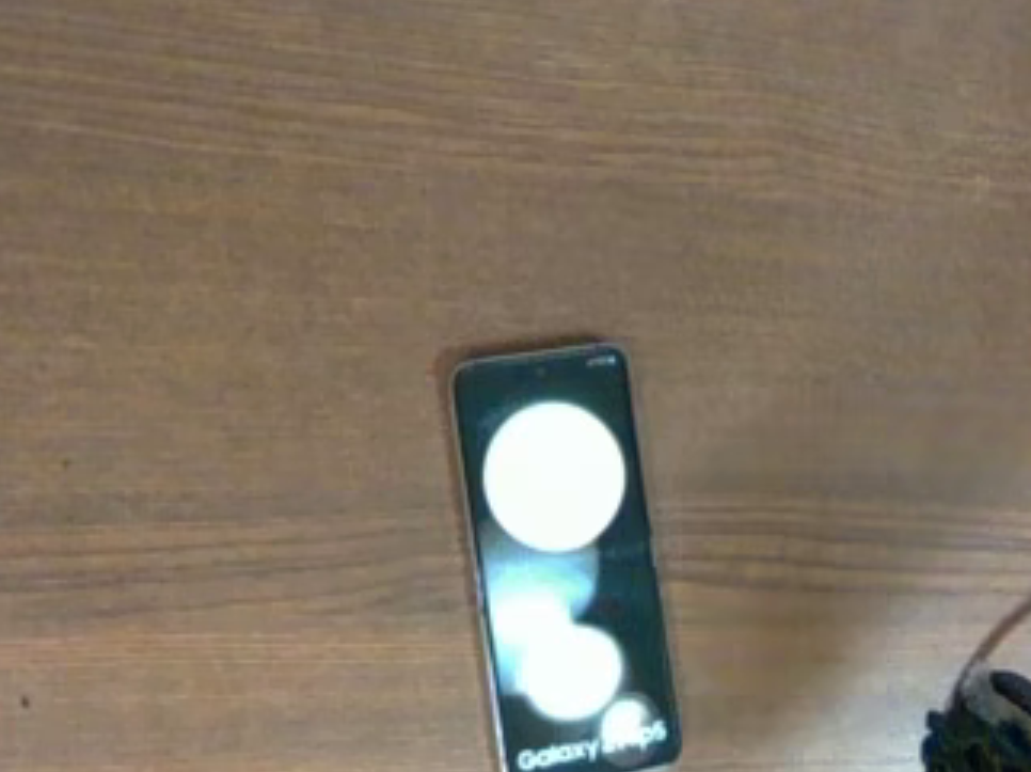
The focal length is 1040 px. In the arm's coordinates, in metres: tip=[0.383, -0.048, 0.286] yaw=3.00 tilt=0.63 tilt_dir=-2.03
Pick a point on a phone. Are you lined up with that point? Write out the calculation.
Phone: pixel (587, 728)
Going straight down, the gripper lands at: (295, 547)
Offset right in the picture ≈ 0.111 m
Offset up in the picture ≈ -0.068 m
Picture right, in the arm's axes = (cos(yaw), sin(yaw)) = (cos(3.00), sin(3.00)) = (-0.990, 0.141)
Picture up, in the arm's axes = (-sin(yaw), cos(yaw)) = (-0.141, -0.990)
Move = offset right · picture right + offset up · picture up = 0.111 · (-0.990, 0.141) + (-0.068) · (-0.141, -0.990) = (-0.100, 0.083) m
Goal = tip + move = (0.383, -0.048) + (-0.100, 0.083) = (0.283, 0.035) m
Length of the move = √((-0.100)² + 0.083²) = 0.130 m
Lined up (within 0.02 m)? 0.130 ≥ 0.02, so no
